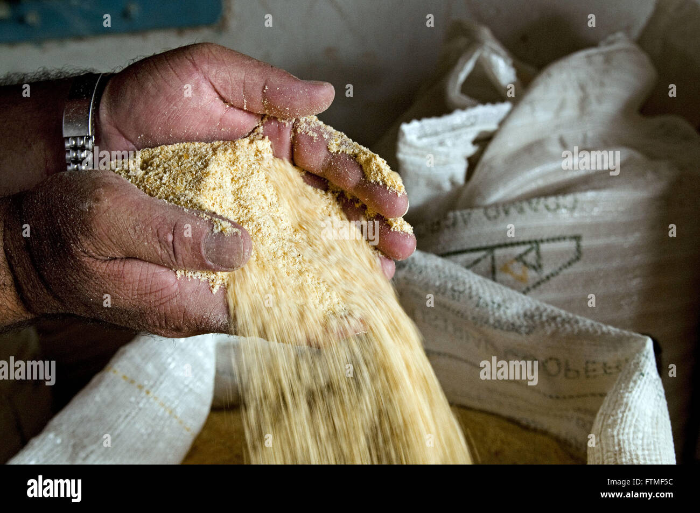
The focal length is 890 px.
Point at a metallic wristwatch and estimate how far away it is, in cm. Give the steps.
Pixel: (82, 118)
Endpoints: (72, 170), (90, 72)
Span in the image = √((90 − 72)² + (170 − 72)²) = 100 px
Physical span ≈ 6.0 cm
Distance = focal length × physical span ÷ span in the image = 890 × 6.0 ÷ 100 = 53.4 cm
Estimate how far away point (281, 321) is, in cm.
45.6
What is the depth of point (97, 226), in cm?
44.7
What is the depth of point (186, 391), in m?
0.607
